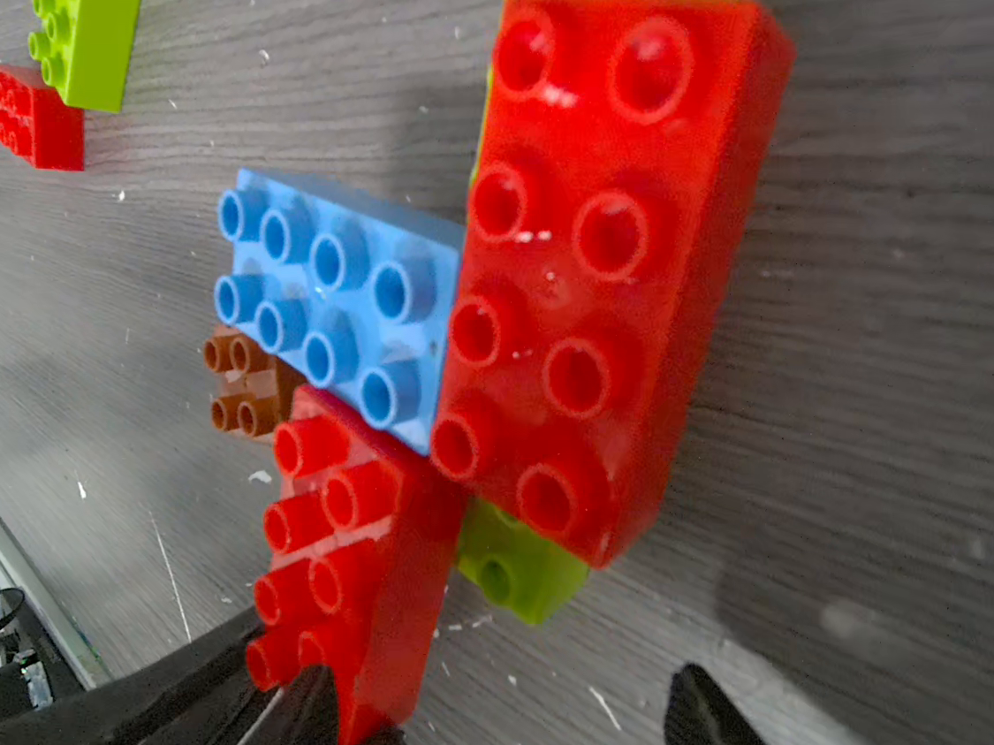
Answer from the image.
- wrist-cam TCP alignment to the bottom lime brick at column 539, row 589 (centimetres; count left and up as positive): [-0.4, +0.6]
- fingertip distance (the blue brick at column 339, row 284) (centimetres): 6.8
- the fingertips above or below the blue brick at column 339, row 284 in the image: below
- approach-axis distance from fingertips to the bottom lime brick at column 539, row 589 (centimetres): 1.5
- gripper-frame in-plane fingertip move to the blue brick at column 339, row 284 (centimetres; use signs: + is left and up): [+2.9, +5.4]
